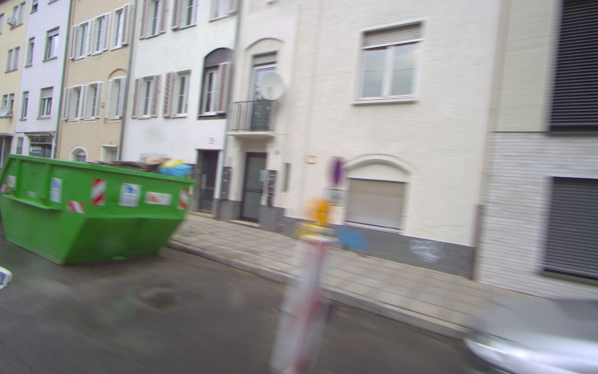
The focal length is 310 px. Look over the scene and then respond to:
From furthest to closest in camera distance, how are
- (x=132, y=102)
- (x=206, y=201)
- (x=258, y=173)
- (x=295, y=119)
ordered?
(x=132, y=102)
(x=206, y=201)
(x=258, y=173)
(x=295, y=119)

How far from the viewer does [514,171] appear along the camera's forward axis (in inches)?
226

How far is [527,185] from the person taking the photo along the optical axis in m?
5.66

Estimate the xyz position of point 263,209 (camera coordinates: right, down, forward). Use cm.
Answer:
(-109, 41, 916)

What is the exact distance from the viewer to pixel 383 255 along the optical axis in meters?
7.10

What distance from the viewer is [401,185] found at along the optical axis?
7.19m

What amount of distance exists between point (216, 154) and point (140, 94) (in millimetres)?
5183

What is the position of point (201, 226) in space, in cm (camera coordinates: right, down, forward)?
(-265, 80, 821)

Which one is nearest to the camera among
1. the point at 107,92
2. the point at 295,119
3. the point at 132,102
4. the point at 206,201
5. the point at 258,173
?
the point at 295,119

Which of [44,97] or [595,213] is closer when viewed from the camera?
[595,213]

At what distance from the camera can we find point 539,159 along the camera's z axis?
5.55 metres

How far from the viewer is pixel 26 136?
62.1 ft

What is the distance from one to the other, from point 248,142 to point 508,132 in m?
7.09

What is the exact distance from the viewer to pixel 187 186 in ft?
18.1

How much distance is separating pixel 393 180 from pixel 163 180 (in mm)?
4983

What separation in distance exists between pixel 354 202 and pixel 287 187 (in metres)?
2.25

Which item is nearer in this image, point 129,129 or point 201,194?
point 201,194

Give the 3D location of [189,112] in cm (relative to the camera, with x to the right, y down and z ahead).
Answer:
(-402, -289, 1119)

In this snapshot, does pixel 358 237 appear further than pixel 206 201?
No

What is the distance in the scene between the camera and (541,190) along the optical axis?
5.53 m

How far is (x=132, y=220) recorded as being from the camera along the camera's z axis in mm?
4816

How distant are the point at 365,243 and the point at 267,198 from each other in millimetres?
3281

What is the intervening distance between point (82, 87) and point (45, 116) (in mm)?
4289
